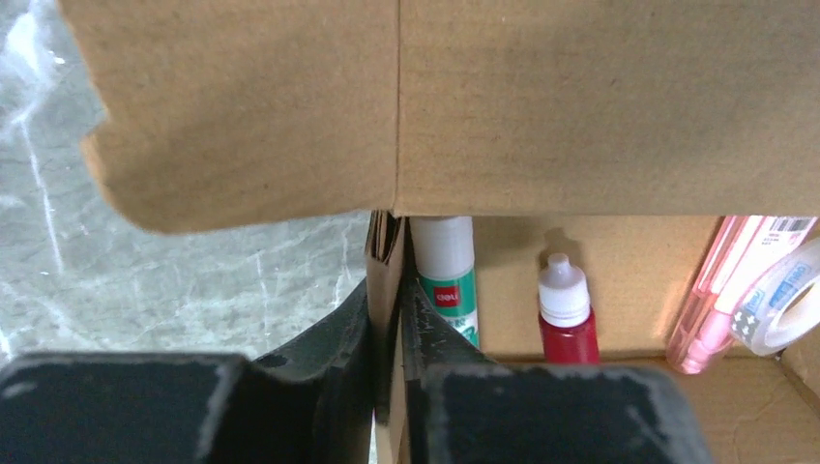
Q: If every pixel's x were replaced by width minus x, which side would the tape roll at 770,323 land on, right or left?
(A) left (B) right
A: A
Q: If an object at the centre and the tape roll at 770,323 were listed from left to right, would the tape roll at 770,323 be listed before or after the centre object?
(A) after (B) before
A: A
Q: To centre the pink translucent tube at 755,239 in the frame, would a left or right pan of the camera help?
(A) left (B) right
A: B
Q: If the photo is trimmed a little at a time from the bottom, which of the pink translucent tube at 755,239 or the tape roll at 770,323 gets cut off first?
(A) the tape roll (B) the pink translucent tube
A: A
